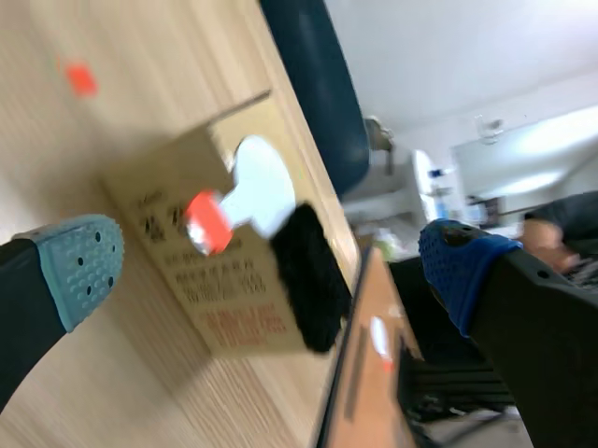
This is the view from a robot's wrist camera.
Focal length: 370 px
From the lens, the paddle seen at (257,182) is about 23.3 cm away.
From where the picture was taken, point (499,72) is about 224.0 cm away.
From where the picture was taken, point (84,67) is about 25.1 cm away.
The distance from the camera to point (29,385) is 18.7 cm.
